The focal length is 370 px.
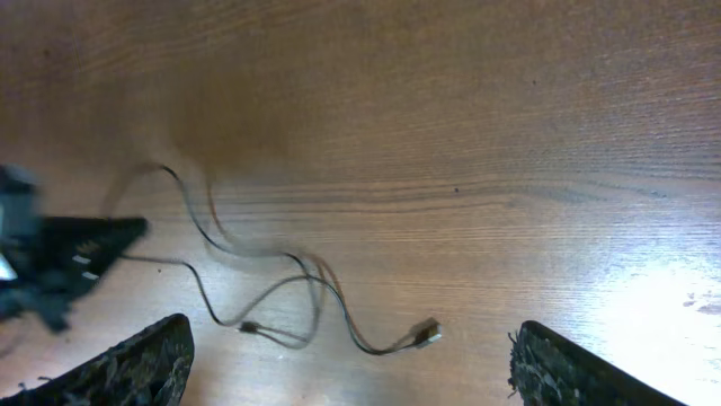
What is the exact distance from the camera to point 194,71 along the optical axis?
1.133ft

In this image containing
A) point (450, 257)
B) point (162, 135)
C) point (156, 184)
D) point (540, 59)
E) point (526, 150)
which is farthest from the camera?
point (156, 184)

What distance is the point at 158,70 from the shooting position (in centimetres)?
35.9

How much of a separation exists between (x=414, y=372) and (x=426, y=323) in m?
0.07

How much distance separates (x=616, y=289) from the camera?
0.28 m

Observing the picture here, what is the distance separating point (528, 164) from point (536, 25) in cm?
9.5

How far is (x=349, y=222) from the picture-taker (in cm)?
34.1

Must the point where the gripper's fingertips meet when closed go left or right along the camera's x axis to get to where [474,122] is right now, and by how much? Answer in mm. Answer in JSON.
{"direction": "right", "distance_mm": 89}

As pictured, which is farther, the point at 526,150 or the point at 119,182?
the point at 119,182

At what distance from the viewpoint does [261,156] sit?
0.35 metres

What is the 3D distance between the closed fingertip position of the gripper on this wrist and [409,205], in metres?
0.23

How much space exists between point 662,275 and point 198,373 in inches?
21.13

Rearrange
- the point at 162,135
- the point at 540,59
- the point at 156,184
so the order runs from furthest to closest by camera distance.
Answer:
the point at 156,184 > the point at 162,135 > the point at 540,59

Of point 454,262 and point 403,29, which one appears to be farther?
point 454,262

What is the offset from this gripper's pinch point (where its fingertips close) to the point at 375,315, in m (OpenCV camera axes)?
(0.019, 0.079, 0.271)

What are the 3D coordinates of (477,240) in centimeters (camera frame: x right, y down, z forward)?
(10.0, 3.3, 30.5)

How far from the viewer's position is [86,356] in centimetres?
59.8

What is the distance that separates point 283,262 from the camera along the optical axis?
385mm

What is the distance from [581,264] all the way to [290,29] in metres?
0.30

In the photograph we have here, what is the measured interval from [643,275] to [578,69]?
0.525 feet

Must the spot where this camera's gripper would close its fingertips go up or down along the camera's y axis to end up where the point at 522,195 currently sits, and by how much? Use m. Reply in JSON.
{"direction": "up", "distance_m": 0.040}

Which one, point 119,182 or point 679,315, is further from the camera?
point 119,182

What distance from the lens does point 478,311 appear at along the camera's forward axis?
32.6 cm

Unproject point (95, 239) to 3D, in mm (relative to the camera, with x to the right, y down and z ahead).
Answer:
(-226, 33, 313)

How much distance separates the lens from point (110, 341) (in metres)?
0.56

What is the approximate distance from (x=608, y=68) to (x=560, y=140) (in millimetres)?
53

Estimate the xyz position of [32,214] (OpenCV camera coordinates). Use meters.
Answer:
(-0.239, 0.010, 0.266)
